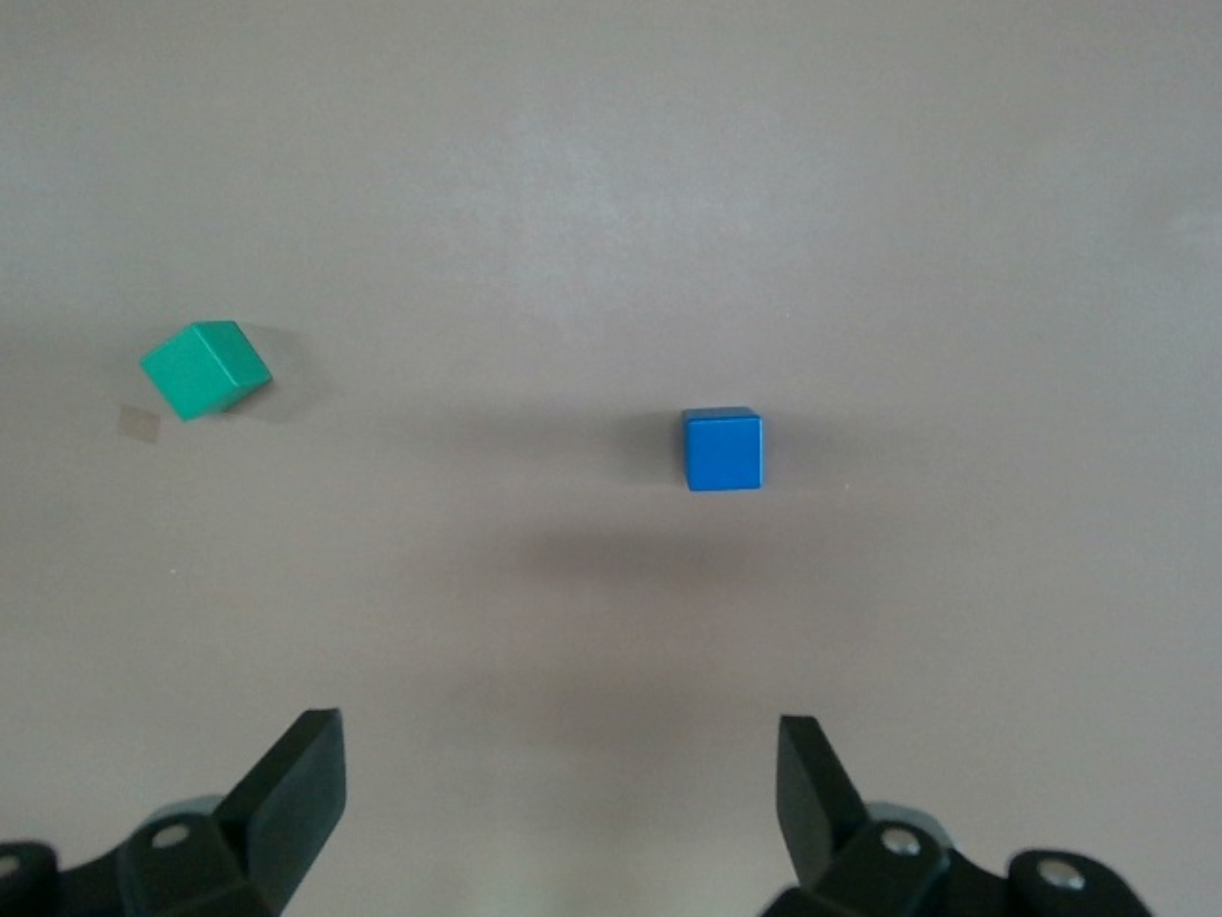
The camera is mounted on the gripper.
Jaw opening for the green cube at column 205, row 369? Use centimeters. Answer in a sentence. Side to side, the width of the green cube at column 205, row 369 is about 6.7 centimetres.
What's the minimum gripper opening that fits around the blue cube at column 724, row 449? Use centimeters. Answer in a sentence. The physical width of the blue cube at column 724, row 449 comes out to 5.3 centimetres.
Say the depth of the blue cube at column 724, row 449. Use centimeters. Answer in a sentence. The camera depth at the blue cube at column 724, row 449 is 49.2 centimetres.
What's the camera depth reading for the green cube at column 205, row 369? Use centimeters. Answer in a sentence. The green cube at column 205, row 369 appears at a camera distance of 48.6 centimetres.
